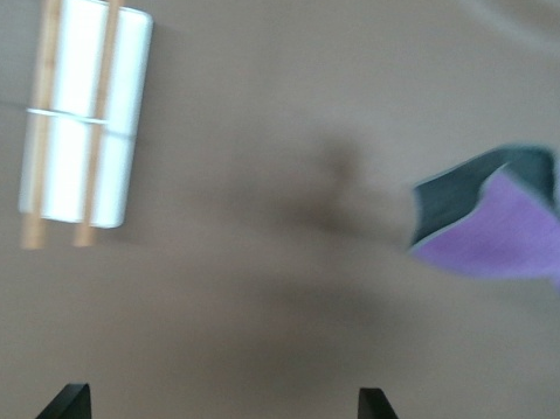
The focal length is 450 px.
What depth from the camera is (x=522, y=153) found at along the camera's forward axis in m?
0.323

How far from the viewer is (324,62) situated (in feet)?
1.826

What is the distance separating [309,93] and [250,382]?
388 mm

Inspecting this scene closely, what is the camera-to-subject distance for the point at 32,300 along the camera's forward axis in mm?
517

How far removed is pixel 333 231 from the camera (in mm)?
599

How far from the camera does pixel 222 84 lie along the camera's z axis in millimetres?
531

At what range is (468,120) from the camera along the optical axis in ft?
2.027

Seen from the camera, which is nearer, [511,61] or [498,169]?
[498,169]

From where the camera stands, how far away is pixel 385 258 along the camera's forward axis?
24.63 inches

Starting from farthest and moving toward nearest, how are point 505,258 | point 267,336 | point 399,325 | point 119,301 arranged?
point 399,325
point 267,336
point 119,301
point 505,258

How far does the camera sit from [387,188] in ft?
1.992

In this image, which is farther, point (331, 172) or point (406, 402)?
point (406, 402)

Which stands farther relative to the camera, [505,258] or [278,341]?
[278,341]

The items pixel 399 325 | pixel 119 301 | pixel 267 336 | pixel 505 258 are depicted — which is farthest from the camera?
pixel 399 325

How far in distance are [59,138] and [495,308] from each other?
640mm

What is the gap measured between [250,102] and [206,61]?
0.068m

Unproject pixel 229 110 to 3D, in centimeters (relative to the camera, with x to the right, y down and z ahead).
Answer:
(-5.9, -11.6, 53.8)

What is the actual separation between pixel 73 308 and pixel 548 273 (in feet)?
1.615

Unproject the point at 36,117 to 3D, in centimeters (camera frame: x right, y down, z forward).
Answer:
(-20.2, -7.7, 36.9)

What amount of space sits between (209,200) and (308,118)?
156mm

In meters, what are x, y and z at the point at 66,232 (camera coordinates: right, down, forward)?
(-0.250, 0.027, 0.515)

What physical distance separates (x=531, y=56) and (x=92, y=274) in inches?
24.65

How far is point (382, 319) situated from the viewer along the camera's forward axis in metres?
0.642
